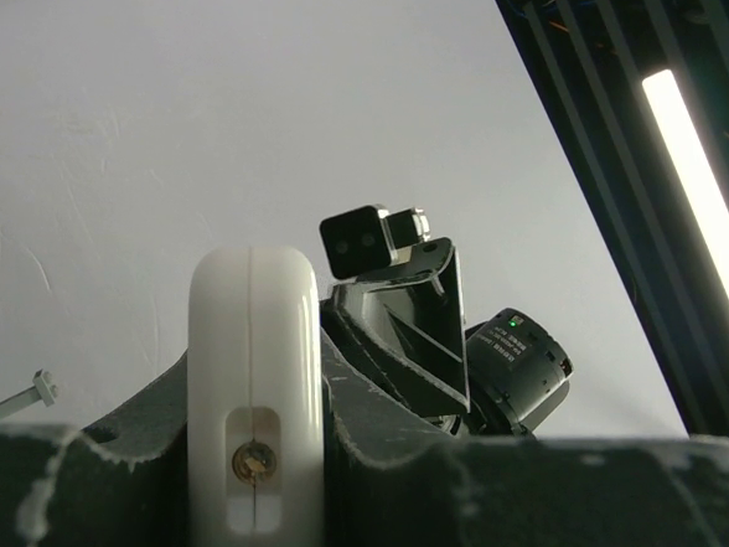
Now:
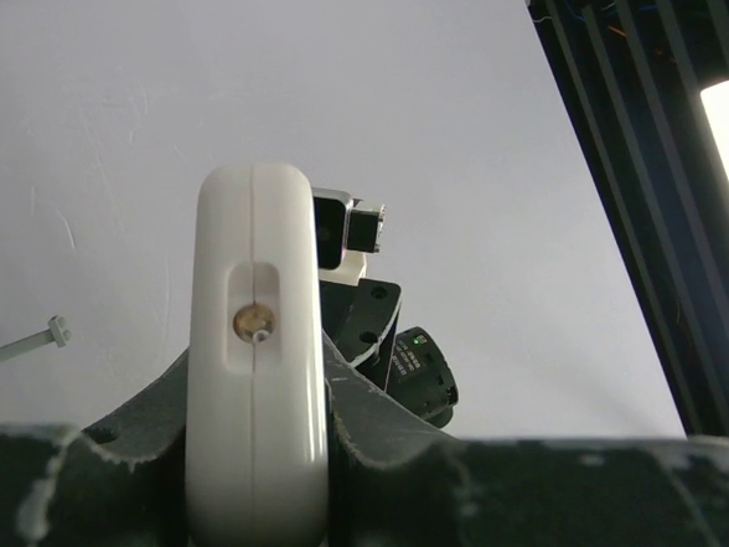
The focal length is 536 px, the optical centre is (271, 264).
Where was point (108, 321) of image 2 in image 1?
[94, 367]
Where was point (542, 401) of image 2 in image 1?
hidden
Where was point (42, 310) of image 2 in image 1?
[22, 362]
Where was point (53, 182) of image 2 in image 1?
[21, 220]
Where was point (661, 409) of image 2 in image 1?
[660, 401]
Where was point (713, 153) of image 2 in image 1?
[659, 139]
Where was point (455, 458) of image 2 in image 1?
on the gripper
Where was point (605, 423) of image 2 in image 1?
[609, 420]
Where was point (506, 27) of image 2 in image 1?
[480, 29]
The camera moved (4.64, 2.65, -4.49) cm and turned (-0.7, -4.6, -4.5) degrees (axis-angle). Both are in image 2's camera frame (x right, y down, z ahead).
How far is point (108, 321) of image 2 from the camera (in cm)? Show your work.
Match in image 1: (94, 367)
Lens distortion: small
Without the rotation = (94, 367) rotated by (0.7, 4.6, 4.5) degrees = (134, 346)
Parallax in x = 134 − 108 = 26 px
Pixels from centre = 134 − 271 = -137 px
Depth = (focal length × move right − pixels from centre × move ahead) ÷ parallax = (536 × 4.64 − (-137) × (-4.49)) ÷ 26 = (2487.04 − 615.13) ÷ 26 = 1871.91 ÷ 26 = 72.0 cm
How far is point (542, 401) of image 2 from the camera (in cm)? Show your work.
Match in image 1: hidden, so can't triangulate
Estimated depth ≈ 79.8 cm
